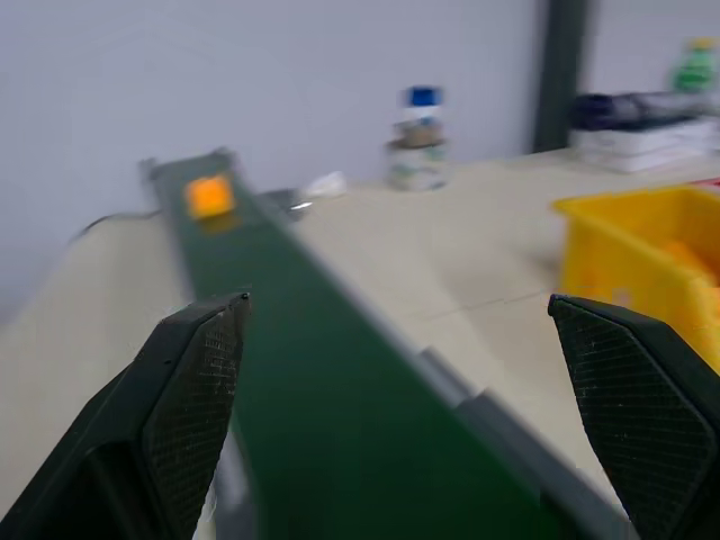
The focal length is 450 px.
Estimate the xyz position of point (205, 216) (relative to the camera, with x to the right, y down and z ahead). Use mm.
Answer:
(-135, -47, 389)

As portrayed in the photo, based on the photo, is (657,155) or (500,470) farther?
(657,155)

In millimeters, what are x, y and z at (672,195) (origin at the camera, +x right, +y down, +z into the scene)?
(250, -60, 352)

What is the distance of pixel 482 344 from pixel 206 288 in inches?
7.32

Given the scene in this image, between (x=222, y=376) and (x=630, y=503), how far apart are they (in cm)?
7.5

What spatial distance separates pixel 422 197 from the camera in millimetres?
608

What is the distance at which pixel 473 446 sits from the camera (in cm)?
14.5

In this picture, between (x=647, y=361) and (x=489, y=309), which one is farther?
(x=489, y=309)

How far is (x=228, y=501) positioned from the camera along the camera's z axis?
0.128 metres

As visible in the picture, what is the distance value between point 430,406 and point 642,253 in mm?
180

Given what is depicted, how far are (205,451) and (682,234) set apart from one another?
406 mm

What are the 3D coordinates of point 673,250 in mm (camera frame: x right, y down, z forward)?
(250, -16, 350)

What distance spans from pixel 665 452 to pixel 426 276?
344mm

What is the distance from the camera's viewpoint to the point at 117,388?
2.51 inches

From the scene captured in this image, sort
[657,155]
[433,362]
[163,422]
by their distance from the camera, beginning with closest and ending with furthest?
[163,422] < [433,362] < [657,155]

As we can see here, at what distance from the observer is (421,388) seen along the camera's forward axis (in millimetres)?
171

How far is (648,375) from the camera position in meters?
0.069

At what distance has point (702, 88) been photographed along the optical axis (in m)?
0.702

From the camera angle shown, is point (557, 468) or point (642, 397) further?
point (557, 468)

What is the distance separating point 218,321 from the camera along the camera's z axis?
85 mm

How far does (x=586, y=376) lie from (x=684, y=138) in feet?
2.391

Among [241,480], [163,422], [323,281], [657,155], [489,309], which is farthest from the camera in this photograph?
[657,155]

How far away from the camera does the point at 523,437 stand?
147 mm
